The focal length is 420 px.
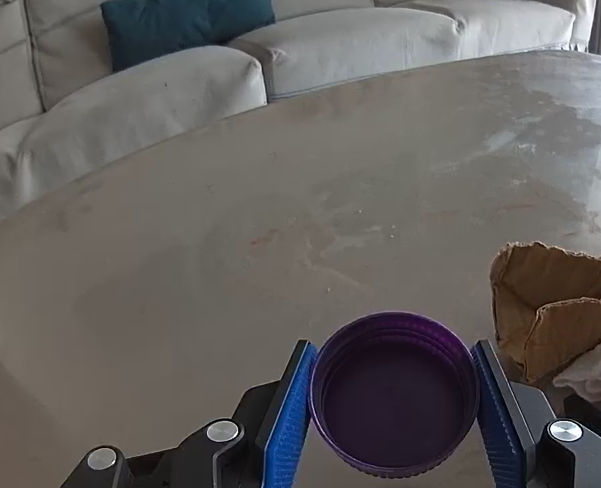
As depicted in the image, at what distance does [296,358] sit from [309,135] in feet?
1.276

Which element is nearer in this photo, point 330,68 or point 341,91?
point 341,91

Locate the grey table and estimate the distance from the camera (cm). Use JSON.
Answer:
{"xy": [253, 234], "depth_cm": 33.1}

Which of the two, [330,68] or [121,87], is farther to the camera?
[330,68]

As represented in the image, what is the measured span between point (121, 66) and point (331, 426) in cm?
156.1

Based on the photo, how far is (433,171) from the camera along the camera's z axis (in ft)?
1.171

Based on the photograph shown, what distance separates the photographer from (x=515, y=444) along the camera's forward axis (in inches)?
2.65

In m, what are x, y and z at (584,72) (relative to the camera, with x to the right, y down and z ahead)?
(0.476, -0.310, 0.557)

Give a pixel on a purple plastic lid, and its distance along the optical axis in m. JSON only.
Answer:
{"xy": [393, 400], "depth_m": 0.110}

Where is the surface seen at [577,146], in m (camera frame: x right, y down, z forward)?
(0.284, -0.107, 0.357)

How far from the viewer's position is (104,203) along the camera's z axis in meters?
0.442

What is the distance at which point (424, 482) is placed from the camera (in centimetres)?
15.6

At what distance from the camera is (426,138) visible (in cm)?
41.1

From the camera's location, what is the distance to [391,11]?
4.383ft

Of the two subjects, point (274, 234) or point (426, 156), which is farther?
point (426, 156)

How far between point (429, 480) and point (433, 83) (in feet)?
1.790

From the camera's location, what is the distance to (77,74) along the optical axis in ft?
4.338

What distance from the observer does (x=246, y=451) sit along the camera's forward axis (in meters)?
0.077

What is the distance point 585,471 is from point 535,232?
0.250m
